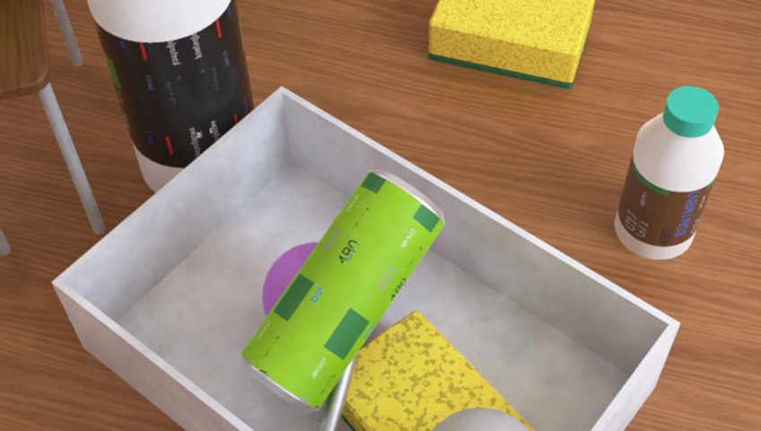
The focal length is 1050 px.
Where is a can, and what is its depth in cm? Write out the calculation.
Position in the image: (343, 290)
Edge pixels: (272, 391), (412, 187)
Apparent size = √((412 - 272)² + (391 - 187)²) = 247 px
Actual size ≈ 13.3 cm
Depth = focal length × actual size / apparent size = 1050 × 13.3 / 247 = 56.5 cm
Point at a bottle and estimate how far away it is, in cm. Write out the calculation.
Position in the image: (670, 176)
Edge pixels: (631, 158), (712, 185)
Apparent size = √((712 - 631)² + (185 - 158)²) = 85 px
Actual size ≈ 5.2 cm
Depth = focal length × actual size / apparent size = 1050 × 5.2 / 85 = 64.2 cm
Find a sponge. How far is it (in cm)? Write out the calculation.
Position in the image: (512, 37)
Edge pixels: (429, 44), (584, 44)
Apparent size = 584 - 429 = 155 px
Actual size ≈ 11.7 cm
Depth = focal length × actual size / apparent size = 1050 × 11.7 / 155 = 79.3 cm
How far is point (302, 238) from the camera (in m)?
0.714
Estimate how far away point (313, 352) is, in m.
0.558
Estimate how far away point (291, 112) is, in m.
0.707
